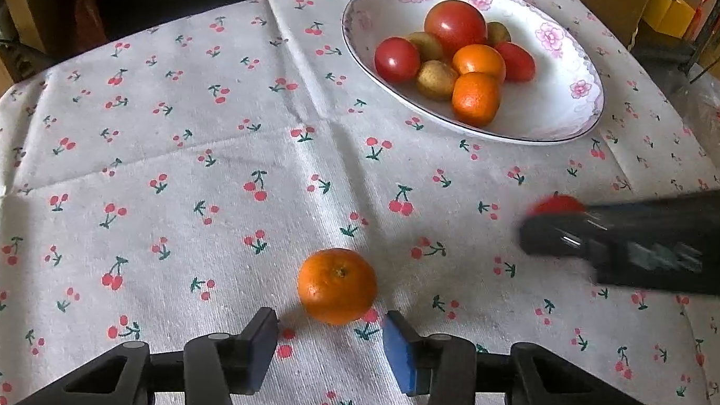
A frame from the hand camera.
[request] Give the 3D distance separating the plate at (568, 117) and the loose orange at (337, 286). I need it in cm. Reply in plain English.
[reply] A straight line from the plate at (568, 117) to the loose orange at (337, 286) would be 18.6 centimeters long.
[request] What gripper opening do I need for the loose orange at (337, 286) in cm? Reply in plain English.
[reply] The real width of the loose orange at (337, 286) is roughly 3.3 centimeters.
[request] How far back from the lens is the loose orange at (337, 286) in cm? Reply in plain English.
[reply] The image puts the loose orange at (337, 286) at a depth of 15.2 centimeters.
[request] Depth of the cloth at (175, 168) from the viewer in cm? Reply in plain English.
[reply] The distance from the camera to the cloth at (175, 168) comes out to 20.2 centimeters.
